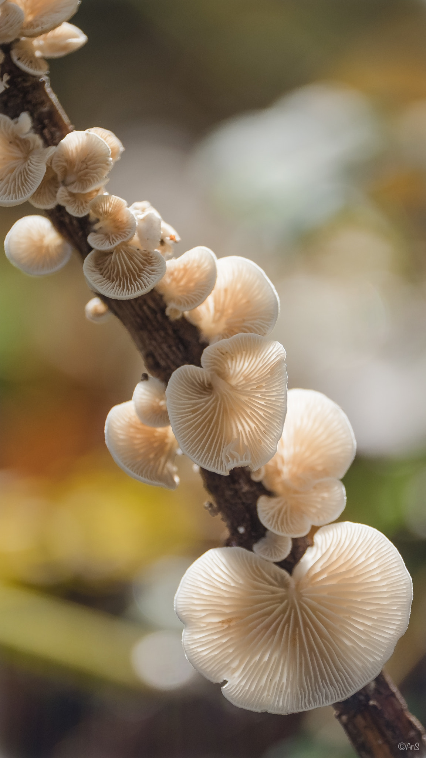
[INFO] the point at (375, 616) range from camera: 1.9 in
[INFO] the point at (296, 567) to the point at (375, 616) dist: 0.3 in
[INFO] the mushroom cap at pixel (296, 620) distance to camera: 1.9 in
[INFO] the mushroom cap at pixel (296, 620) → the point at (254, 520) length: 0.4 in
